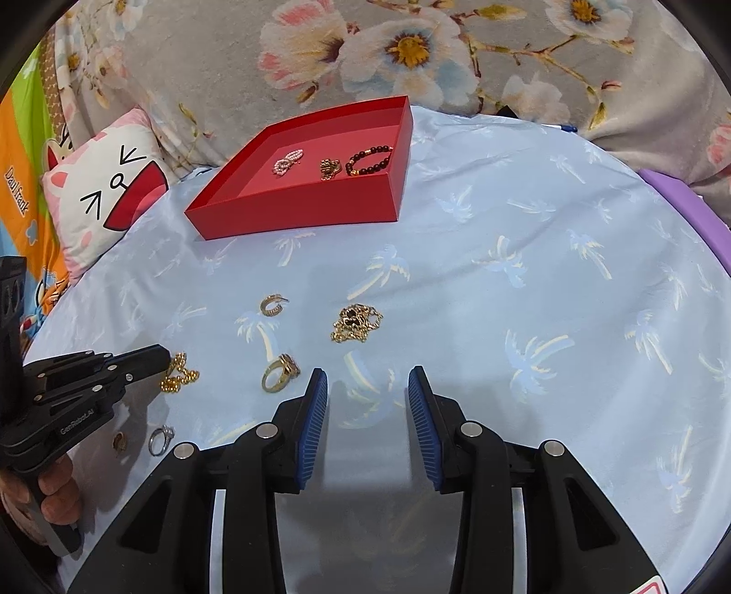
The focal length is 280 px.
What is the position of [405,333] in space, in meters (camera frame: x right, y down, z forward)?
(0.022, 0.015, 0.161)

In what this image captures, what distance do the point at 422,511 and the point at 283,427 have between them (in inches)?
2.75

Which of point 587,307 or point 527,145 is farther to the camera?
point 527,145

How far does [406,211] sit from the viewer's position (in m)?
0.25

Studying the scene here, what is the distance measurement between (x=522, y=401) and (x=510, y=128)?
0.37 meters

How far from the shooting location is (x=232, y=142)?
1.632 feet

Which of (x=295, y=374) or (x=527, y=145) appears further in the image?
(x=527, y=145)

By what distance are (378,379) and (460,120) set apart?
42.9 centimetres

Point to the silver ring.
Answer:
[161,440]

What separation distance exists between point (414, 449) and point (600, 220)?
10.43 inches

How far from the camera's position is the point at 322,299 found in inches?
7.59

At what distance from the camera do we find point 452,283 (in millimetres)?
180

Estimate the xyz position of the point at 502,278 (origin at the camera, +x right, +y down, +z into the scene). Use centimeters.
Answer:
(9.0, -1.9, 17.3)

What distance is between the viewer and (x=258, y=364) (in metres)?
0.16

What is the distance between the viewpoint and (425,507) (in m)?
0.10

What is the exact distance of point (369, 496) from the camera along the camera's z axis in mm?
104

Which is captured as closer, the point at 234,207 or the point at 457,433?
the point at 457,433

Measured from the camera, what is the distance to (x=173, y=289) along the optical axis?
0.25 meters
